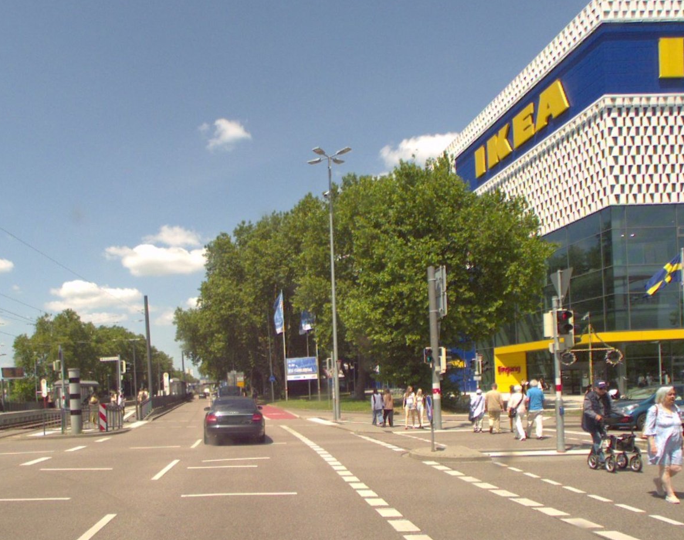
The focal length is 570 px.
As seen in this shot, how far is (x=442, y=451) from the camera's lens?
12.6 metres

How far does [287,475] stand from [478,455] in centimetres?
440

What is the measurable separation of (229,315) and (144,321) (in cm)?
1558

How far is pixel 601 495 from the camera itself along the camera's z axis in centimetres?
810

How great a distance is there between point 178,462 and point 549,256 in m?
33.4

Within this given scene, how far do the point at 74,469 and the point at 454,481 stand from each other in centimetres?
726

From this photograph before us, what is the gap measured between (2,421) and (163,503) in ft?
106

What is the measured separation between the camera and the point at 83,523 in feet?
18.8

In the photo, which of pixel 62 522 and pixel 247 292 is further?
pixel 247 292

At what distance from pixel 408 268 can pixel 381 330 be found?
504 centimetres

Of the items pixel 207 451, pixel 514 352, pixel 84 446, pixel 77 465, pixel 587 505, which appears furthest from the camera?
pixel 514 352

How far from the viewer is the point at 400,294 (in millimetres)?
39057

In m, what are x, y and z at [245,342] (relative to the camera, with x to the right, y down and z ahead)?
(-13.07, 9.27, 74.54)

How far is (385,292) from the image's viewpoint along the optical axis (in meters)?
39.9

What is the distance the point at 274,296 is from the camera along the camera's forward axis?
203 feet

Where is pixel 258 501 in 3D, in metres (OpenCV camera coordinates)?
(-1.13, 3.09, 7.32)

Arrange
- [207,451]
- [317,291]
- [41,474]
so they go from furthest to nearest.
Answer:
[317,291]
[207,451]
[41,474]

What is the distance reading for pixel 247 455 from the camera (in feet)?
41.5

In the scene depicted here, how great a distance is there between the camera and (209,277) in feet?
214

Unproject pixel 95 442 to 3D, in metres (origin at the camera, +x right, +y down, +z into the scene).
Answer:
(-7.78, 5.24, 16.37)

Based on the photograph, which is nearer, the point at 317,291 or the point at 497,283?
the point at 497,283

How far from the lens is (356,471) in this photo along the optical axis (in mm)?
10326

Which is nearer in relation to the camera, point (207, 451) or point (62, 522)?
point (62, 522)
